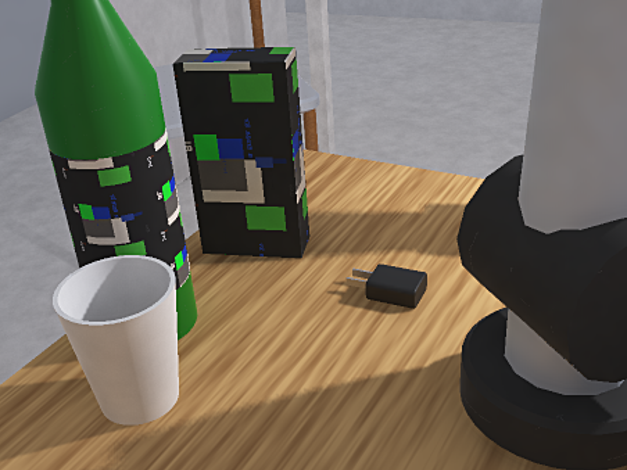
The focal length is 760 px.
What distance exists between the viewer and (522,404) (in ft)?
1.379

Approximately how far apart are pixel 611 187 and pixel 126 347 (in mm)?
268

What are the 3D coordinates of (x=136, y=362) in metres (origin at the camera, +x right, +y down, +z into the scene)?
(-0.104, 0.074, 0.440)

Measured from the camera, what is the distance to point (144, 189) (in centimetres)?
47.8

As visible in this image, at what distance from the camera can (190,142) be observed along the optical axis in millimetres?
589

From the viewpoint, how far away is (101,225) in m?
0.480

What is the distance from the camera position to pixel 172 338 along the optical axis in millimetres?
458

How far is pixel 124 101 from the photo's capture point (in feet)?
1.466

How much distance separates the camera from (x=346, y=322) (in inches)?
21.63

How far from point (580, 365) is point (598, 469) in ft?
0.242

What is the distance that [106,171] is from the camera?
461 millimetres

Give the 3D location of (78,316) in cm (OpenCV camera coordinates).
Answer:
(-14.7, 5.1, 46.8)

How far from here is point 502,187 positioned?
420 millimetres

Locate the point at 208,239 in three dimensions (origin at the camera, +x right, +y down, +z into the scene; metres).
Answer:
(-0.088, 0.004, 0.633)
